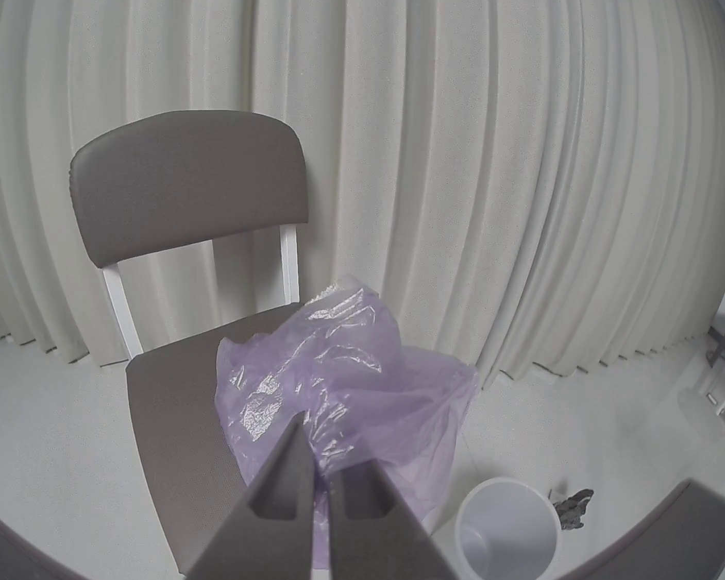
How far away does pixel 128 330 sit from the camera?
33.7 centimetres

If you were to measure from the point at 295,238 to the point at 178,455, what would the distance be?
43.5 cm

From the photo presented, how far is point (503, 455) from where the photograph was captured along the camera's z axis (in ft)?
2.445

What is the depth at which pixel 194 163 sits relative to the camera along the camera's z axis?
31.6cm

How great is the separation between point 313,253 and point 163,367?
42.6 cm

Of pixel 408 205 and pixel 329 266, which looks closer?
pixel 408 205

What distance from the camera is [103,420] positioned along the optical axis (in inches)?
22.01

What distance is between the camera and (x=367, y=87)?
1.597 ft

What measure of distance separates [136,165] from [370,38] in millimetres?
513

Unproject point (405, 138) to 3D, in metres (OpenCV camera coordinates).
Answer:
(0.103, -0.324, 0.531)

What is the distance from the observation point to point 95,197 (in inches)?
9.02

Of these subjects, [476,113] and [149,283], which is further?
[149,283]

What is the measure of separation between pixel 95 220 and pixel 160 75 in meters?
0.425

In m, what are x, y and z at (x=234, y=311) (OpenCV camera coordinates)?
(-0.345, 0.062, 0.668)

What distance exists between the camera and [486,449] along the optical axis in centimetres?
76.5

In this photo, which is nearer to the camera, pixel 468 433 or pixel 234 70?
pixel 234 70

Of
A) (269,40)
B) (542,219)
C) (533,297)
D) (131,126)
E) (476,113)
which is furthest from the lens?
(533,297)

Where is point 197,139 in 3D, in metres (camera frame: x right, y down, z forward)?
(-0.235, -0.222, 0.307)

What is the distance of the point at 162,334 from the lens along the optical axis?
723 millimetres

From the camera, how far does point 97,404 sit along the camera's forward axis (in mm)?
595

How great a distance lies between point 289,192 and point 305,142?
14.0 centimetres

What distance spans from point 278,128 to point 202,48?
0.933 feet

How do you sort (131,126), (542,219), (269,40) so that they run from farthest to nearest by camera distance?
1. (542,219)
2. (269,40)
3. (131,126)
